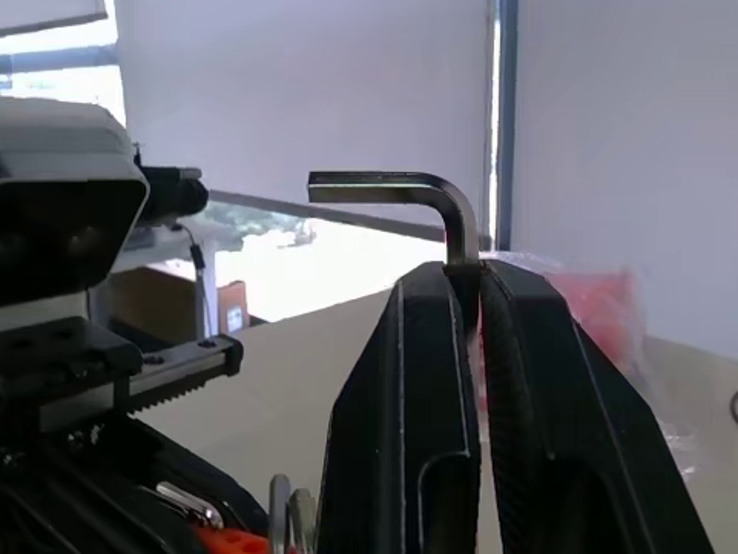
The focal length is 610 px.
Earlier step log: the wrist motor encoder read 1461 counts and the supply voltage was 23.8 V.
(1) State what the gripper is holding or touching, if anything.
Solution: The gripper is holding an L-shaped metal hex key between its black fingers.
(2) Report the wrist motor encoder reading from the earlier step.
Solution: 1461 counts
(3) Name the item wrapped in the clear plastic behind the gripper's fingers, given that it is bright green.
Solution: It's not green; it's a reddish-pink item I can't identify.
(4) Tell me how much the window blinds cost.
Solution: I can't tell the price of the blinds from a photo.
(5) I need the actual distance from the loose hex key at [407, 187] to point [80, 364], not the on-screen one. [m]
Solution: Around 0.089 m.
